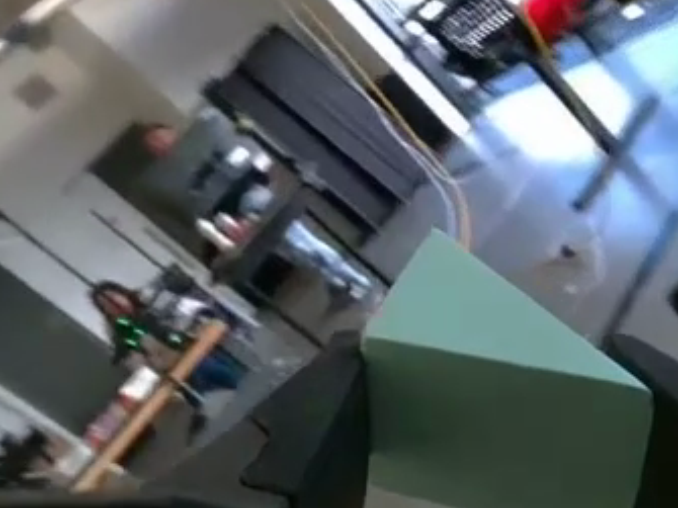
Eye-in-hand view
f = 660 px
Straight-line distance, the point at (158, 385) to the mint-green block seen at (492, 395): 8.1 feet.
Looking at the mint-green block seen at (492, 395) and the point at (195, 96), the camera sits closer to the mint-green block seen at (492, 395).
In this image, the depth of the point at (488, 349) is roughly 0.3 feet.
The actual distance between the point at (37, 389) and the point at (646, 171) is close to 8.9 feet.
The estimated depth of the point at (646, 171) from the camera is 7.4 feet.
